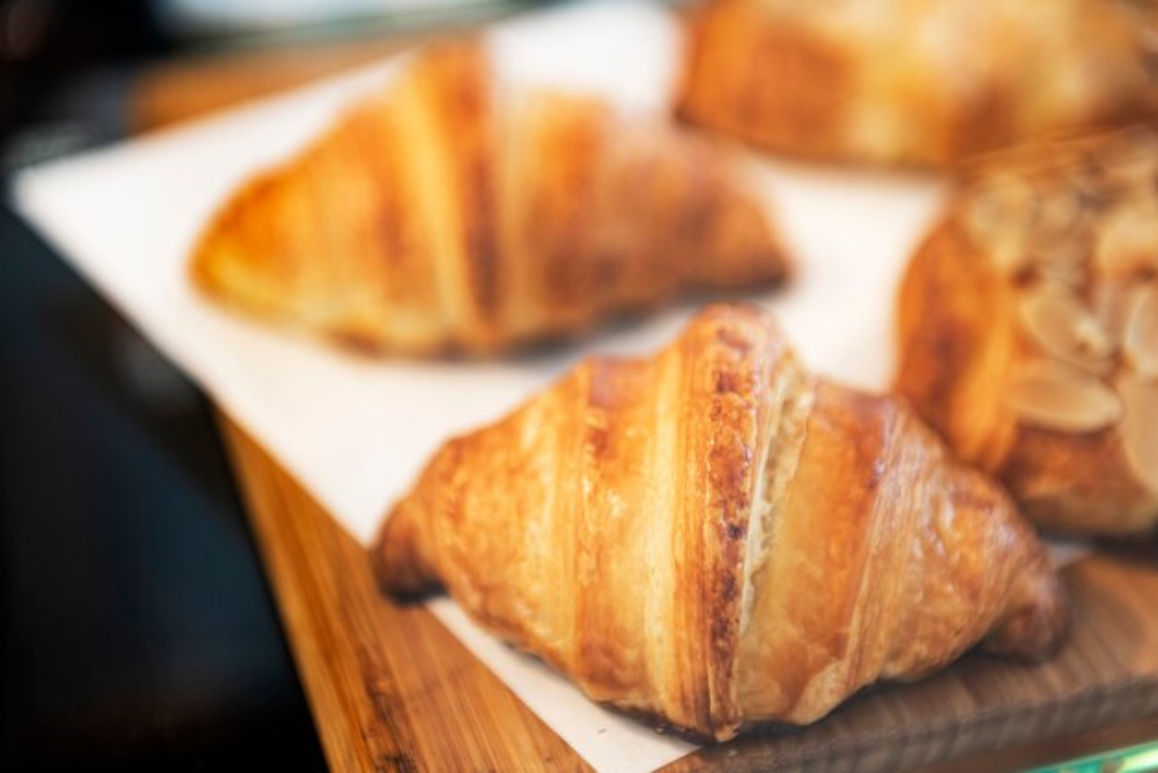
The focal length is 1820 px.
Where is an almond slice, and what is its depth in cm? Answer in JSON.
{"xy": [1062, 398], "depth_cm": 38.7}
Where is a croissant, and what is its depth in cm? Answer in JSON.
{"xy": [722, 533], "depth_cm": 33.2}
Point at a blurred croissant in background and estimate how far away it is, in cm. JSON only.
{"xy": [481, 219], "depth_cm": 44.8}
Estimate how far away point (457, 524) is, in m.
0.365
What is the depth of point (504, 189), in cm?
45.3
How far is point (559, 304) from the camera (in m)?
0.461
